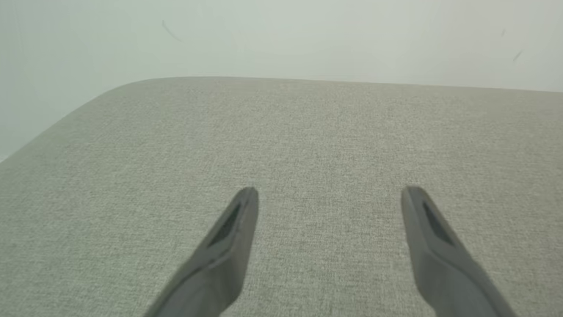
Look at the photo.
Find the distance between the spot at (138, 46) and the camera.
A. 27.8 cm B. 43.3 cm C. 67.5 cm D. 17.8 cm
C. 67.5 cm

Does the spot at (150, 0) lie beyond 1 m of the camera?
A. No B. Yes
A. No

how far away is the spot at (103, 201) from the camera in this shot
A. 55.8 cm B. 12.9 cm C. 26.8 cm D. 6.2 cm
C. 26.8 cm

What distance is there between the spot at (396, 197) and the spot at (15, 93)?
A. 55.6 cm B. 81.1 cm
B. 81.1 cm

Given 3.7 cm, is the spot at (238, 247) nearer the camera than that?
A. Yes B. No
B. No

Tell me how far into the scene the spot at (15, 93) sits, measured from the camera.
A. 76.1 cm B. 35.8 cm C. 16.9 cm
A. 76.1 cm

